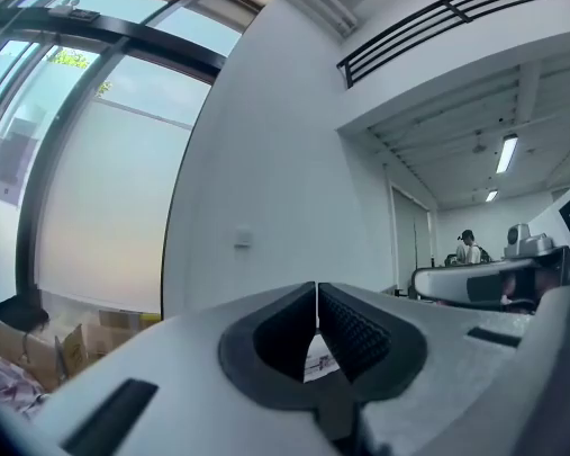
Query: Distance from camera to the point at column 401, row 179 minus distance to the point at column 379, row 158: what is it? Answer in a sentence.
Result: The depth of the point at column 401, row 179 minus the depth of the point at column 379, row 158 comes out to 51 centimeters.
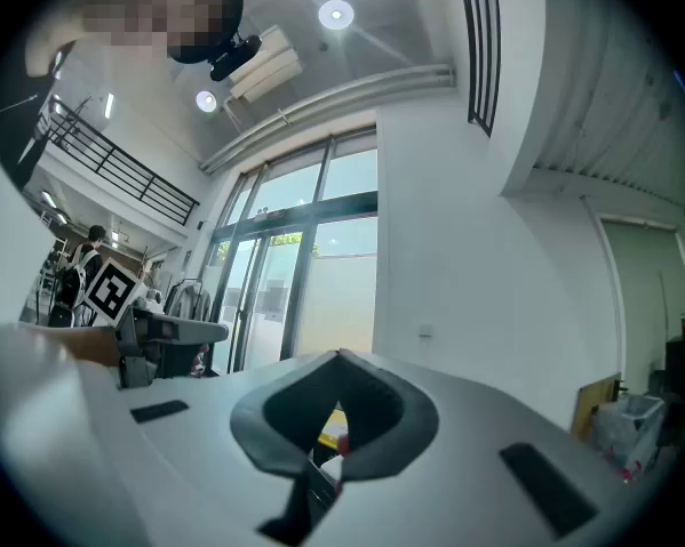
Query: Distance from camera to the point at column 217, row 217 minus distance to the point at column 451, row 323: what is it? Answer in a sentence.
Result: The depth of the point at column 217, row 217 minus the depth of the point at column 451, row 323 comes out to 205 centimeters.
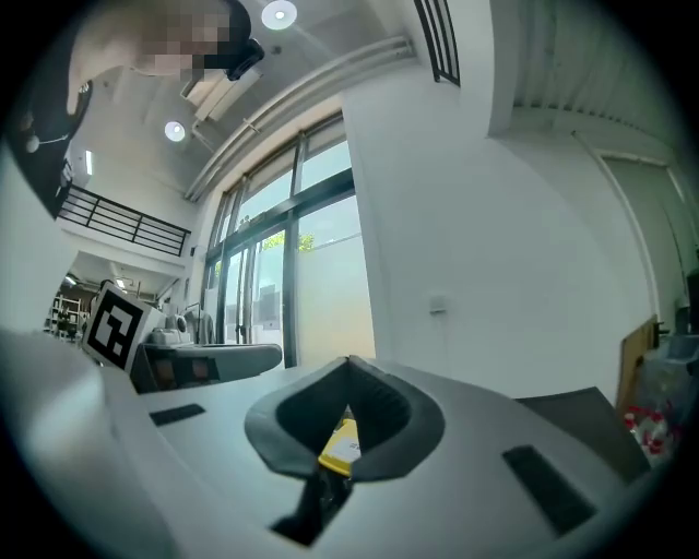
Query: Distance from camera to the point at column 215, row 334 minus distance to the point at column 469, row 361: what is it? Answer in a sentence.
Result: The depth of the point at column 215, row 334 minus the depth of the point at column 469, row 361 comes out to 138 centimeters.
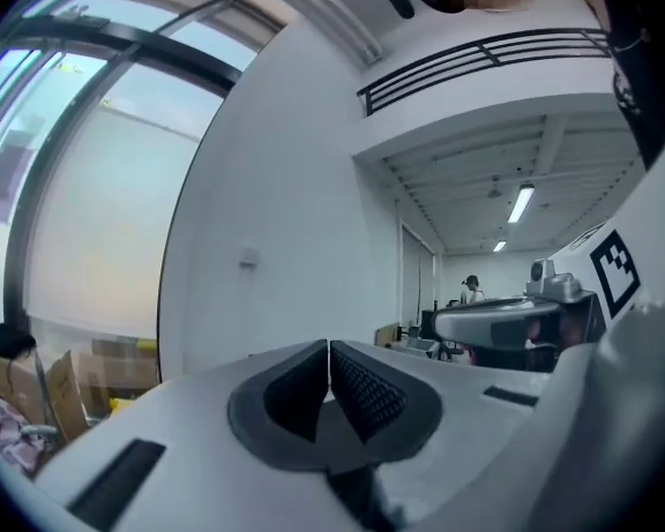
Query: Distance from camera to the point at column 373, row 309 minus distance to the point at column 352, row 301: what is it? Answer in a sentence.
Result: The depth of the point at column 373, row 309 minus the depth of the point at column 352, row 301 comes out to 27 centimeters.
